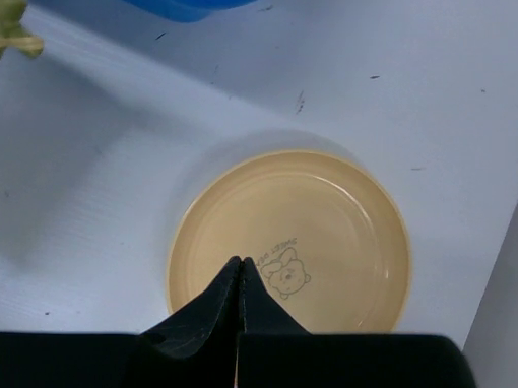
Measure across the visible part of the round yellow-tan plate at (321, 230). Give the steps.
Real size ≈ 19.1 cm
Opposite edges: (182, 221), (410, 256)
Size in pixels = sqrt((410 - 182)^2 + (256 - 221)^2) = 231 px
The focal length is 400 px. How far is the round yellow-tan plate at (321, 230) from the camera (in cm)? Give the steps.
Depth = focal length * real size / size in pixels = 400 * 19.1 / 231 = 33.1 cm
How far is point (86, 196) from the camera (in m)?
0.295
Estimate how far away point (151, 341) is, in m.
0.072
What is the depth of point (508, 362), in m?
0.365
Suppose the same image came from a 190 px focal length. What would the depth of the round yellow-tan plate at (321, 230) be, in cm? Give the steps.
Depth = focal length * real size / size in pixels = 190 * 19.1 / 231 = 15.7 cm
